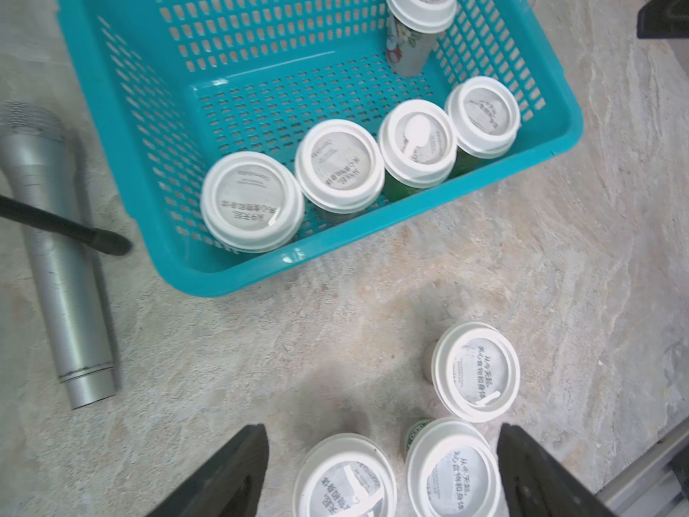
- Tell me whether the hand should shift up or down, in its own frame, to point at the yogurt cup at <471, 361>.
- Down.
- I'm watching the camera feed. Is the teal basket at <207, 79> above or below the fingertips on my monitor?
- Above.
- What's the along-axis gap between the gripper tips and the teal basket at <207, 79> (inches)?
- 11 inches.
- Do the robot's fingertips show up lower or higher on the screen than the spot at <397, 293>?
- Lower.
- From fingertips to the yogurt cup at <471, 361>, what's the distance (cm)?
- 15 centimeters.
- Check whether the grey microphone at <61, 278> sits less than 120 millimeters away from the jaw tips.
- No.
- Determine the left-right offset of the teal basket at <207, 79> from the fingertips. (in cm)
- Left: 18 centimeters.
